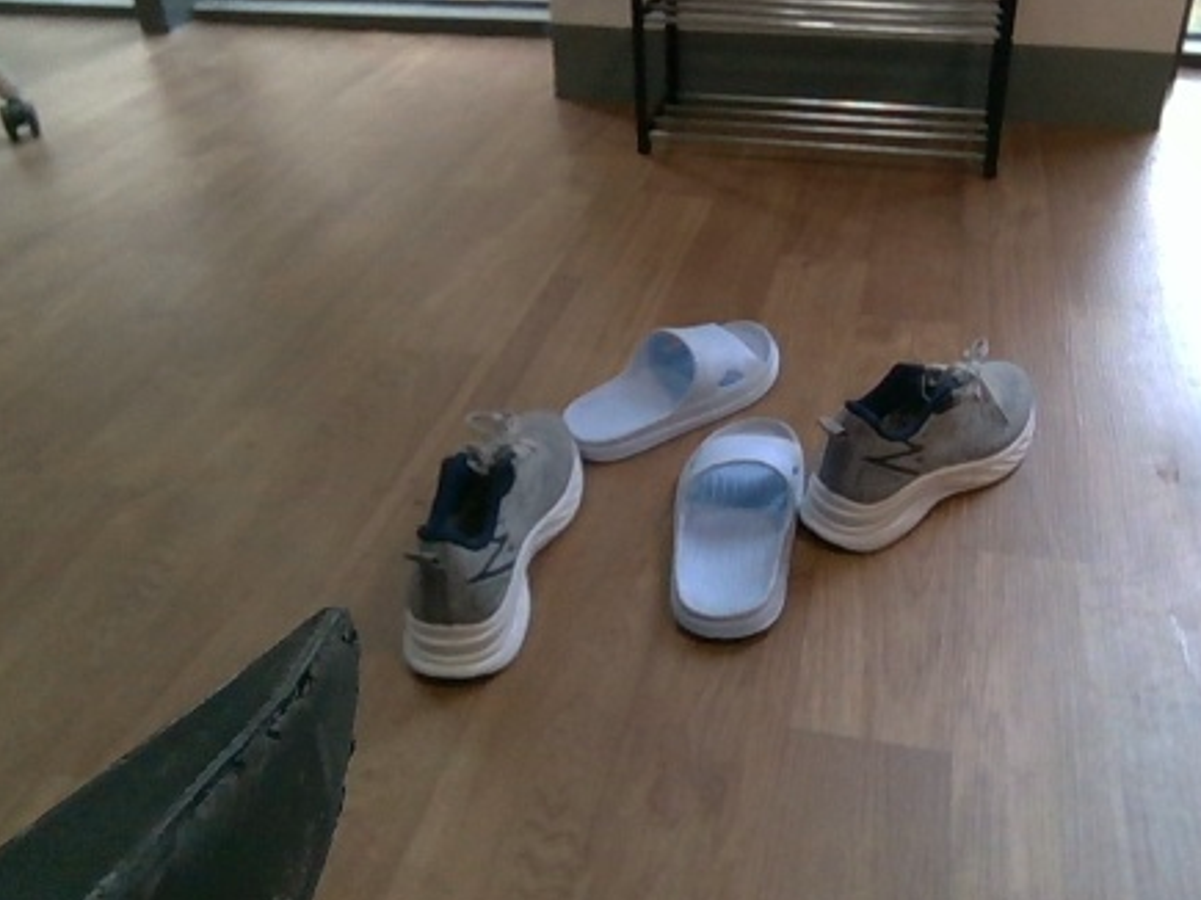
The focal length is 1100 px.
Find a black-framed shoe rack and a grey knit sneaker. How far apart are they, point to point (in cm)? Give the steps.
Black-framed shoe rack: at (959, 131), depth ≈ 162.3 cm
Grey knit sneaker: at (940, 429), depth ≈ 83.9 cm
Gap in the image plane ≈ 45.7 cm
Depth gap = 162.3 − 83.9 = 78.4 cm
Total distance = √(gap in the image plane² + depth gap²) = √(45.7² + 78.4²) = 90.7 cm
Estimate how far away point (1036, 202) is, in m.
1.430
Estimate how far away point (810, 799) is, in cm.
67.0
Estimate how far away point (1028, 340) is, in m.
1.128
